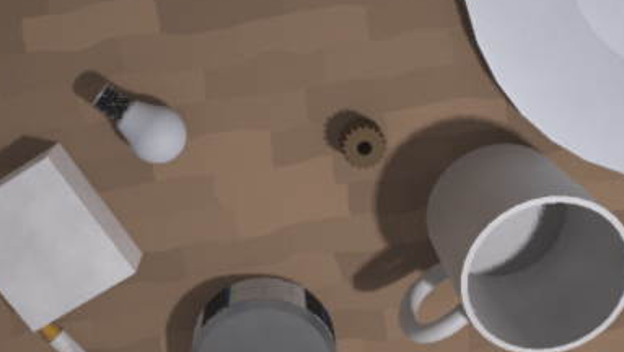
Question: Depth to the bulb near [144, 126], please.
Answer: about 15.4 in

Question: Depth of pixel [321, 36] from the viewer?
Answer: about 16.1 in

Question: Checking: how far is the box near [44, 238] from my camera right now?
Answer: about 16.1 in

Question: What's the as-the-crow-flies distance from pixel [378, 137] to the gear near [364, 150]?
Answer: about 0.6 in

Question: Give me the depth of the gear near [364, 150].
Answer: about 16.4 in

Question: Pixel [502, 98] is how far from the box near [44, 238]?
Answer: about 10.3 in

Question: What's the camera's distance to the mug near [527, 261]?
Answer: about 17.9 in

